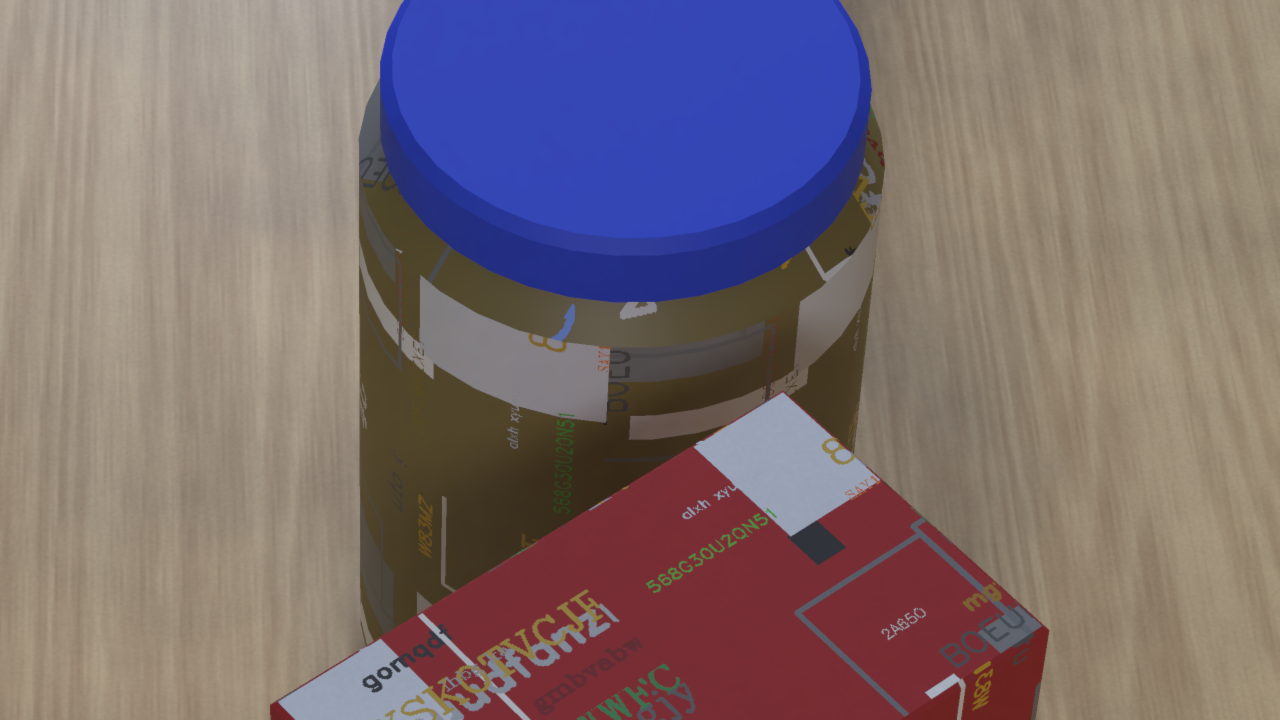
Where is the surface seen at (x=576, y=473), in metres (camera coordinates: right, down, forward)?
(-0.011, 0.019, 0.843)

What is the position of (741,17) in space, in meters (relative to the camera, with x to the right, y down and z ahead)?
(0.017, -0.057, 0.842)

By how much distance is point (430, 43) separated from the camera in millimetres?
835

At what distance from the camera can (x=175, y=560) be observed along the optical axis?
948mm

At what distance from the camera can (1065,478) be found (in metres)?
0.970

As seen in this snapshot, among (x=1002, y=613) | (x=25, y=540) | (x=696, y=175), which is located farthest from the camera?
(x=25, y=540)

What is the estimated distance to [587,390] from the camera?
2.713 ft

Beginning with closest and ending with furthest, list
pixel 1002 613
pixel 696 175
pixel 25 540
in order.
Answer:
pixel 1002 613 < pixel 696 175 < pixel 25 540

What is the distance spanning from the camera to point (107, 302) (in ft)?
3.252

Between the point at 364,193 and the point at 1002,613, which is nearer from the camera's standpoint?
the point at 1002,613

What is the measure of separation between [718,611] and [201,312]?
0.928ft

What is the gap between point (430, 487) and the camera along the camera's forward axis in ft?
2.835

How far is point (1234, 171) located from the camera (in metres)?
1.027

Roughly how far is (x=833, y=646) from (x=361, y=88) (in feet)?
1.094

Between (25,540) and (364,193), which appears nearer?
(364,193)

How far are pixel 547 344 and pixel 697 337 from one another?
2.4 cm

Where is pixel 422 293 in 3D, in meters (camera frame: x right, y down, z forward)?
(-0.036, -0.011, 0.830)

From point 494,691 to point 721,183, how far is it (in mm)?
129

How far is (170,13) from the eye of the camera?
1.045 meters

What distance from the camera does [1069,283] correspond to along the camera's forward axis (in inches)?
39.55

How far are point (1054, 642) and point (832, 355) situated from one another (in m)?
0.118

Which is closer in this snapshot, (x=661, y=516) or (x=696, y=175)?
(x=661, y=516)

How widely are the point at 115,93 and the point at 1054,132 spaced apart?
0.191 m
